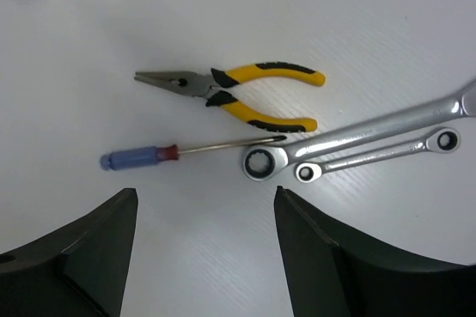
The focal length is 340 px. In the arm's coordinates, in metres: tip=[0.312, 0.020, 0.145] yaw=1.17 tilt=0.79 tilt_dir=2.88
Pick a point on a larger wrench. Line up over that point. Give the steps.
Larger wrench: pixel (460, 104)
Going straight down, the gripper lands at: (230, 160)
Gap right in the picture ≈ 0.190 m
Gap up in the picture ≈ 0.049 m
Picture right, in the arm's axes = (cos(yaw), sin(yaw)) = (cos(1.17), sin(1.17)) = (0.390, 0.921)
Picture up, in the arm's axes = (-sin(yaw), cos(yaw)) = (-0.921, 0.390)
Move = gap right × picture right + gap up × picture up = 0.190 × (0.390, 0.921) + 0.049 × (-0.921, 0.390) = (0.029, 0.194) m
Goal = tip + move = (0.312, 0.020) + (0.029, 0.194) = (0.341, 0.214) m
Distance to move = √(0.029² + 0.194²) = 0.196 m
Lined up to begin with (within 0.02 m)? 0.196 ≥ 0.02, so no
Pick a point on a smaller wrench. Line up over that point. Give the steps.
Smaller wrench: pixel (443, 140)
Going straight down, the gripper lands at: (230, 160)
Gap right in the picture ≈ 0.180 m
Gap up in the picture ≈ 0.019 m
Picture right, in the arm's axes = (cos(yaw), sin(yaw)) = (cos(1.17), sin(1.17)) = (0.390, 0.921)
Picture up, in the arm's axes = (-sin(yaw), cos(yaw)) = (-0.921, 0.390)
Move = gap right × picture right + gap up × picture up = 0.180 × (0.390, 0.921) + 0.019 × (-0.921, 0.390) = (0.053, 0.173) m
Goal = tip + move = (0.312, 0.020) + (0.053, 0.173) = (0.365, 0.193) m
Distance to move = √(0.053² + 0.173²) = 0.181 m
Lined up to begin with (within 0.02 m)? 0.181 ≥ 0.02, so no
